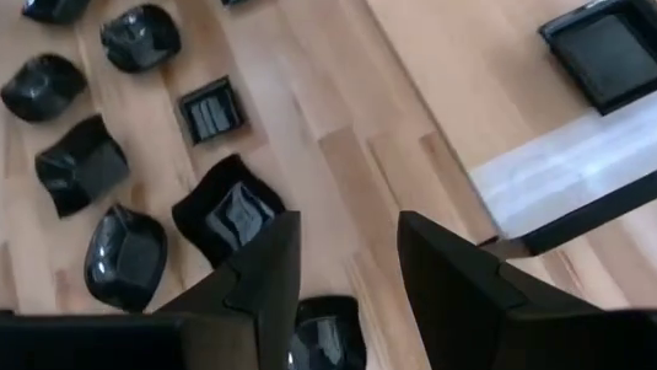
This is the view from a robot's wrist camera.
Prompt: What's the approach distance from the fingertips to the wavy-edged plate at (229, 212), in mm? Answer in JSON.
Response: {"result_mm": 240}

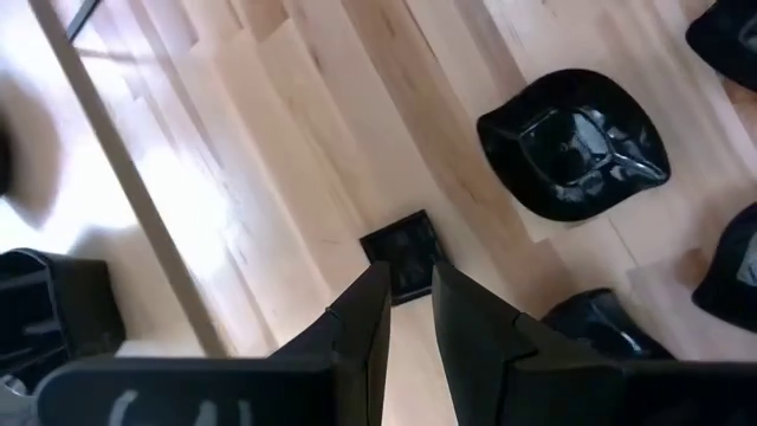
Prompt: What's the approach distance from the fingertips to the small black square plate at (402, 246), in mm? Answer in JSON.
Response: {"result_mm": 181}

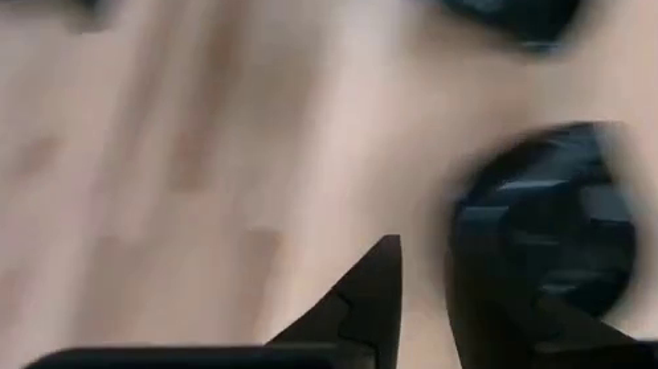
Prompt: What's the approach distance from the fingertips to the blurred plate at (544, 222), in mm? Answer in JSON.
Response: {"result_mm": 65}

